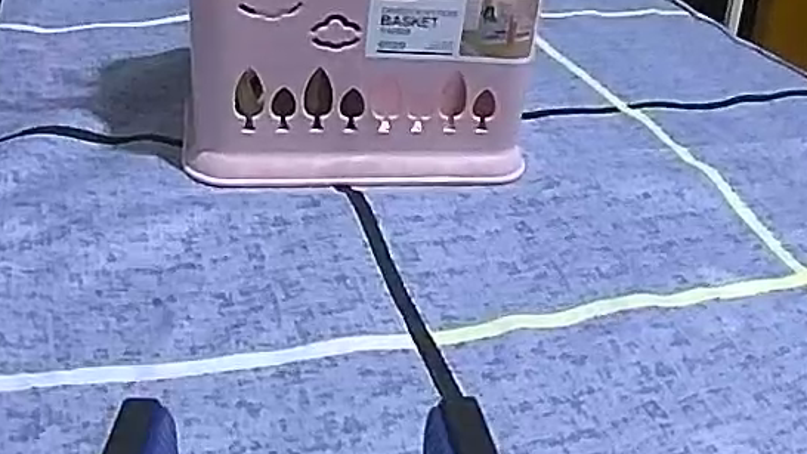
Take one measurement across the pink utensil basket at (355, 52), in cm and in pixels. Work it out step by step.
Real span ≈ 13.8 cm
Edge pixels: (189, 0), (538, 3)
Span in the image = √((538 - 189)² + (3 - 0)²) = 349 px
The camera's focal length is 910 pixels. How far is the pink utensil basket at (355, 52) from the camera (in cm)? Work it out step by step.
Depth = focal length · real span / span in the image = 910 · 13.8 / 349 = 36.0 cm
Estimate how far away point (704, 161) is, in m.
0.405
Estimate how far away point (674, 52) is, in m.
0.544
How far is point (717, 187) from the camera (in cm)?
38.5
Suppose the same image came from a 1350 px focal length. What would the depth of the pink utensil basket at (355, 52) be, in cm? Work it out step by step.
Depth = focal length · real span / span in the image = 1350 · 13.8 / 349 = 53.4 cm
